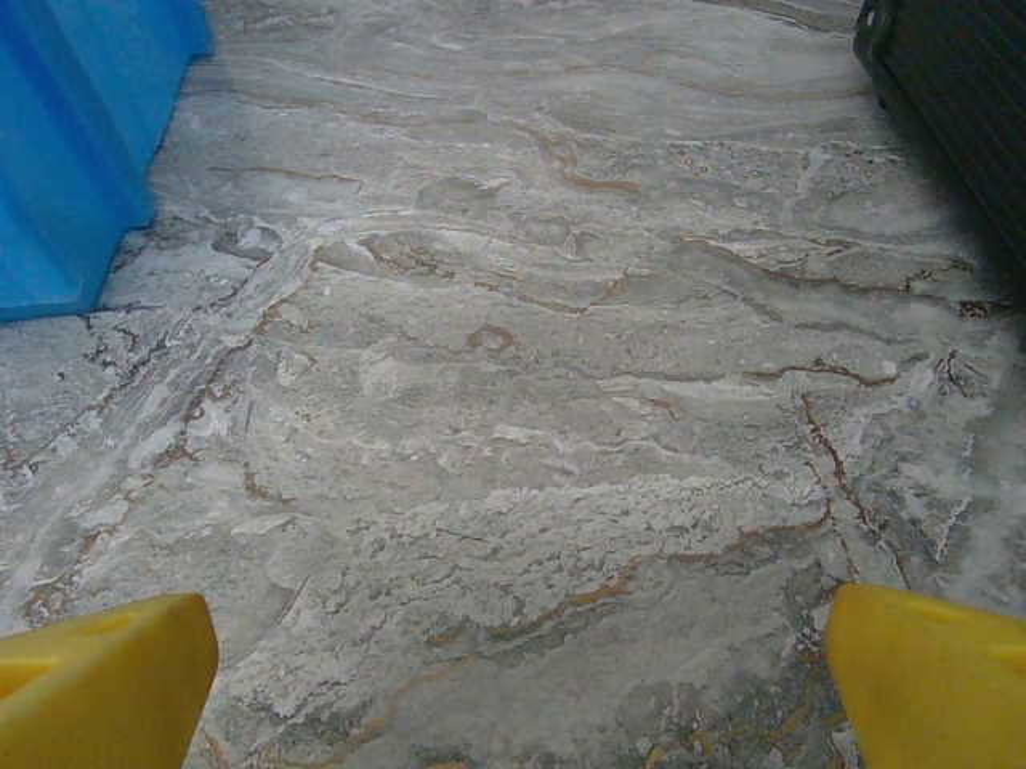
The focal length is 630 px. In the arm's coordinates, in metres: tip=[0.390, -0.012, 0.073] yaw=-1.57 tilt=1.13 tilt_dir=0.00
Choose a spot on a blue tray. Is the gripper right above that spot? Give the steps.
Blue tray: pixel (90, 68)
Going straight down, the gripper lands at: (526, 710)
Gap right in the image ~ -0.145 m
Gap up in the image ~ 0.189 m
Image right, in the arm's axes = (cos(yaw), sin(yaw)) = (cos(-1.57), sin(-1.57)) = (0.001, -1.000)
Image up, in the arm's axes = (-sin(yaw), cos(yaw)) = (1.000, 0.001)
Move = gap right * image right + gap up * image up = -0.145 * (0.001, -1.000) + 0.189 * (1.000, 0.001) = (0.189, 0.145) m
New position = tip + move = (0.390, -0.012) + (0.189, 0.145) = (0.579, 0.133) m
Length of the move = sqrt(0.189**2 + 0.145**2) = 0.238 m
Lined up (within 0.02 m)? 0.238 >= 0.02, so no
